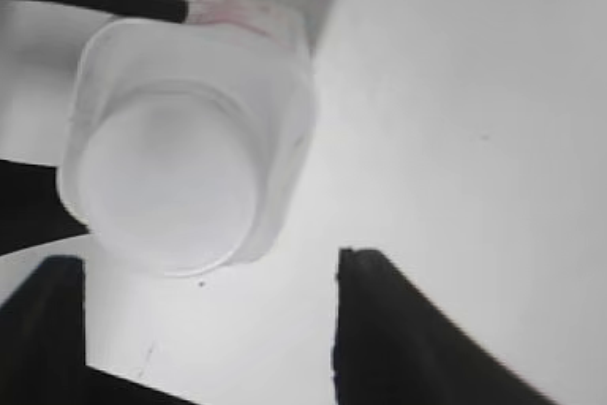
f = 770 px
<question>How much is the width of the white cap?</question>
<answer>3.7 cm wide.</answer>
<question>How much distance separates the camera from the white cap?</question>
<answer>It's roughly 15.1 cm from the lens.</answer>
